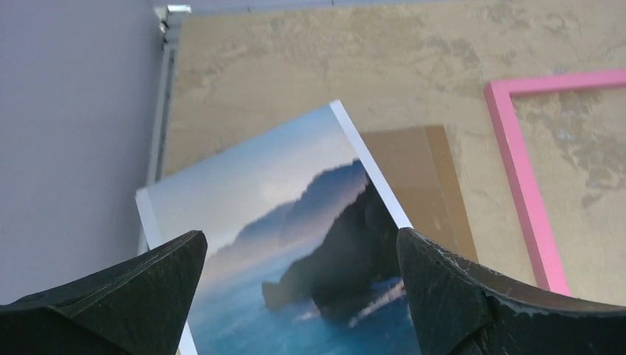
Pixel [138, 231] is at a depth of 40 cm.
In camera coordinates, pixel [563, 189] has a depth of 39 cm.
The picture puts pixel [294, 271] at a depth of 37 cm.
The camera sees pixel [142, 41] at a depth of 49 cm.
In this image, the depth of pixel [118, 127] is roughly 42 cm.
Pixel [315, 125] is at a depth of 43 cm.
Pixel [140, 339] lies at roughly 9 cm from the camera.
The distance separating pixel [315, 125] and pixel [294, 271] is roughly 19 cm.
